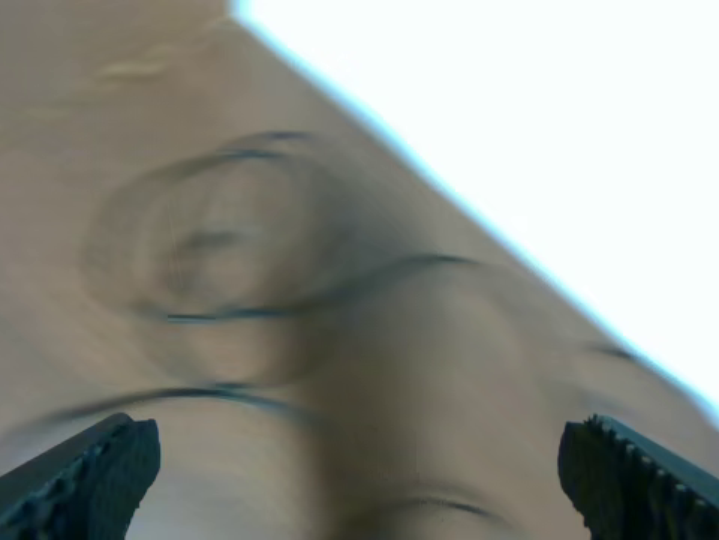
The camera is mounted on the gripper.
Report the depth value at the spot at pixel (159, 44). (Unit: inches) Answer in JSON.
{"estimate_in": 18.8}
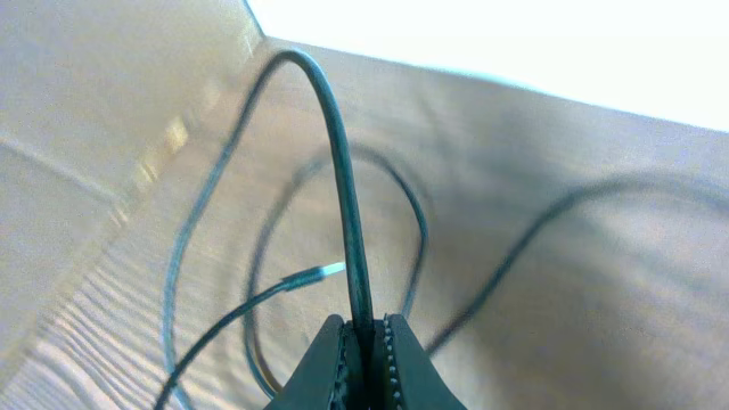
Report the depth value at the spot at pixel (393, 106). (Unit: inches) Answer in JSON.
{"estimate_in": 12.5}
